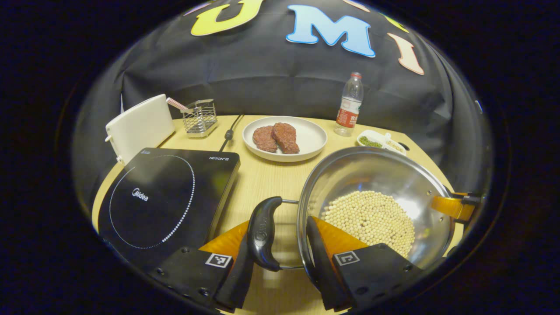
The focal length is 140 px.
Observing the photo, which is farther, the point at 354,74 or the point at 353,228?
the point at 354,74

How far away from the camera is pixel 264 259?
0.080 meters

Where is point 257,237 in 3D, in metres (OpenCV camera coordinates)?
(-0.018, 0.071, 0.097)

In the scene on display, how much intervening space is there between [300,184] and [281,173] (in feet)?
0.154

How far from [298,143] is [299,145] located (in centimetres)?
1.3

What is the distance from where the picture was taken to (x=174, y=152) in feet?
0.712

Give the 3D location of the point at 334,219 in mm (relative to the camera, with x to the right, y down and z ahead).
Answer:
(80, 97, 176)

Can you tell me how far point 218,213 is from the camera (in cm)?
14.6

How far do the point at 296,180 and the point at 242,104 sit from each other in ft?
1.379

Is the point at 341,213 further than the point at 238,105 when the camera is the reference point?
No

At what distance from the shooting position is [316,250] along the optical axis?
0.083 m

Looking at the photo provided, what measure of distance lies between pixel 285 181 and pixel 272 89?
16.00 inches

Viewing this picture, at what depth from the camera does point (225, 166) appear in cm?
20.2

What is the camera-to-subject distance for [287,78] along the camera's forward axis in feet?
1.413

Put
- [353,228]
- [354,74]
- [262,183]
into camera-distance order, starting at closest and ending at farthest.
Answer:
1. [353,228]
2. [262,183]
3. [354,74]

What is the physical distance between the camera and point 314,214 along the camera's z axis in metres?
0.171

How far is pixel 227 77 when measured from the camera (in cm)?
42.2

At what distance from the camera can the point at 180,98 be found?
44.8 centimetres

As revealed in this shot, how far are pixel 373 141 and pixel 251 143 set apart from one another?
0.365 metres

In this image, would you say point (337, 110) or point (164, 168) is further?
point (337, 110)

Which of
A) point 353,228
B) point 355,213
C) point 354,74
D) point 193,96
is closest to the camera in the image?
point 353,228

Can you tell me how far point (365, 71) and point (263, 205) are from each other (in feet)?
2.060

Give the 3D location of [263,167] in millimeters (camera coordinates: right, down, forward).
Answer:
(-33, 16, 286)
